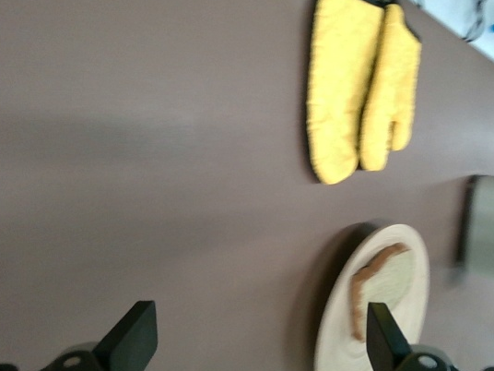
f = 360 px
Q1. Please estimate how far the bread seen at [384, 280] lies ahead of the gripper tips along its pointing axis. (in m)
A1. 0.356 meters

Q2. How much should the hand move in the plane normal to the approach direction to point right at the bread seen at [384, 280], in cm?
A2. Right: 15.9 centimeters and down: 10.6 centimeters

